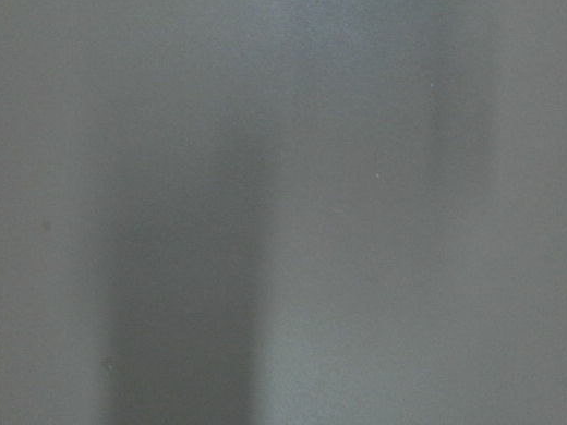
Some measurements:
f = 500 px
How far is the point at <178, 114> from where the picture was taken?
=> 31.9 centimetres
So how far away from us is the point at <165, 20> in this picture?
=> 31.9 centimetres
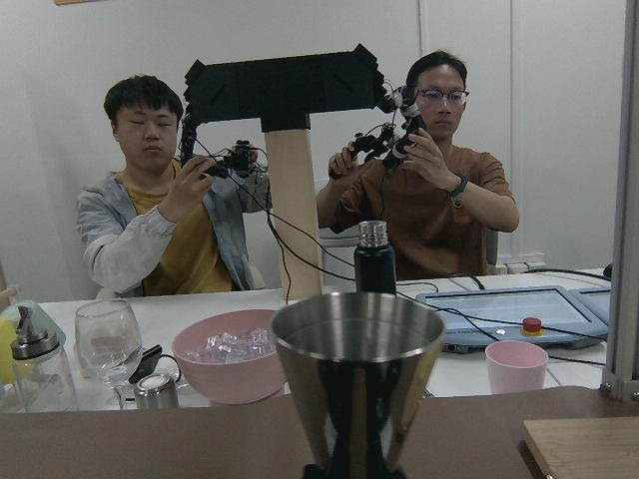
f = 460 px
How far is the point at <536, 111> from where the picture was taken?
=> 221.0 centimetres
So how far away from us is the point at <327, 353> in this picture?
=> 15.2 centimetres
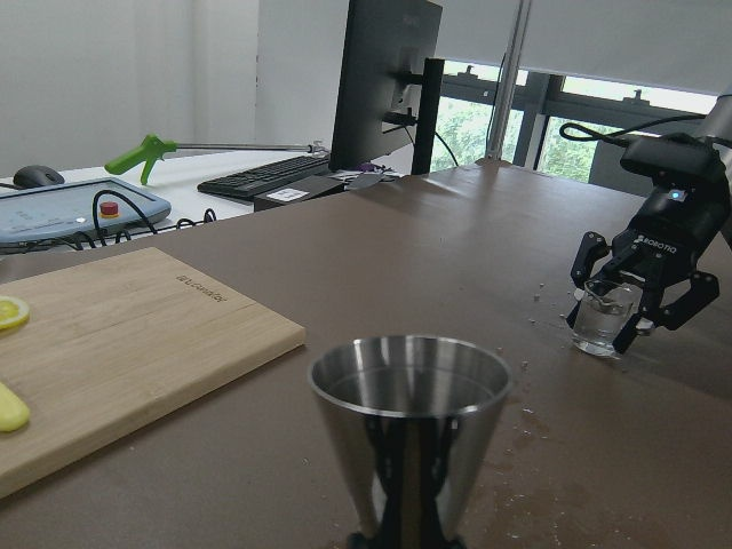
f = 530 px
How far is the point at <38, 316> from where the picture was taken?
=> 44.2 centimetres
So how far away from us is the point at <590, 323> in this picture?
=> 51.6 centimetres
